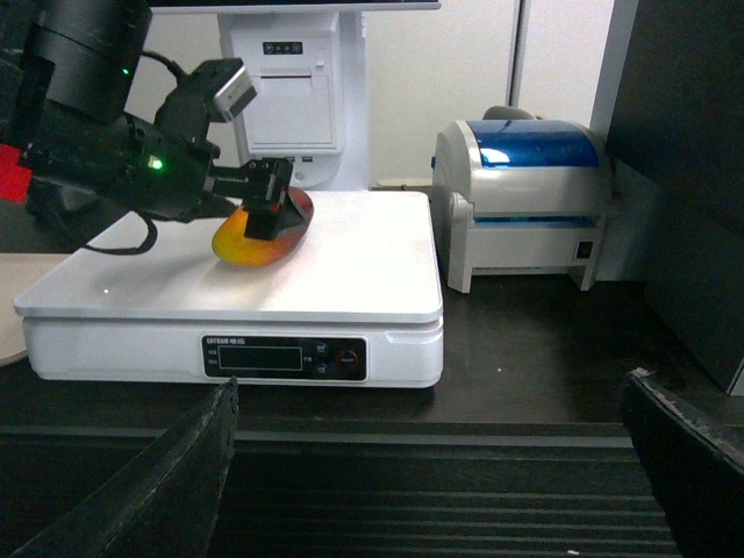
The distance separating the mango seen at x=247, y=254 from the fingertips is 0.323 metres.
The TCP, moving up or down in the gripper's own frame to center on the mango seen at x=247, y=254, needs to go 0.102 metres down.
